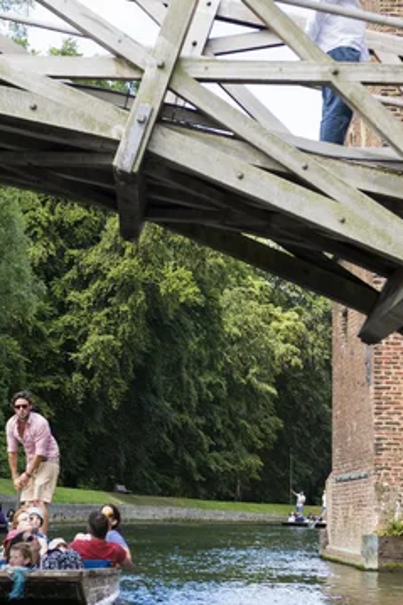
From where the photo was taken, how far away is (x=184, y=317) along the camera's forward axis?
45.5 metres

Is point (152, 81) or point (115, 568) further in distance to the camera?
point (115, 568)

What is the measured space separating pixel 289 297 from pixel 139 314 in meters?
19.6

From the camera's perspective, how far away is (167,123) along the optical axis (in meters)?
7.51

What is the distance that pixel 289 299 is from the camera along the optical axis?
6112cm

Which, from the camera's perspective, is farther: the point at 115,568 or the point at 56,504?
the point at 56,504

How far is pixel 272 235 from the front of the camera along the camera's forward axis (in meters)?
8.54

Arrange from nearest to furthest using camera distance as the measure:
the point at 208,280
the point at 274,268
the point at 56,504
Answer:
1. the point at 274,268
2. the point at 56,504
3. the point at 208,280

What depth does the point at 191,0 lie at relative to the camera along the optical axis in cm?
742

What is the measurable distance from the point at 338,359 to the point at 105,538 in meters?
11.0

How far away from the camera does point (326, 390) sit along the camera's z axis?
59142mm

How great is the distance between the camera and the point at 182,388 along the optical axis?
156 ft

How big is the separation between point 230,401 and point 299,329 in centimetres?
585

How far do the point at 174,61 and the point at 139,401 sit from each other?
130 ft

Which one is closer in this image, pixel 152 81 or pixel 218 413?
pixel 152 81

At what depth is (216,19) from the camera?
314 inches

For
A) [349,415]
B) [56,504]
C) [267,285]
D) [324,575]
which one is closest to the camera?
[324,575]

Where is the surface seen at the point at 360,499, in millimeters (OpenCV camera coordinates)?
(2053, 2556, 20198)

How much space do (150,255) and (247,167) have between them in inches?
1340

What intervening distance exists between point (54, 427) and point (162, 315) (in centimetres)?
467

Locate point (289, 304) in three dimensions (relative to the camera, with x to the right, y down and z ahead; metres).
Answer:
(3.45, 0.06, 61.16)

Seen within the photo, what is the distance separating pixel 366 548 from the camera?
61.1 feet

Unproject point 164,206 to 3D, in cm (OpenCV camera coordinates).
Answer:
(-22, -56, 897)
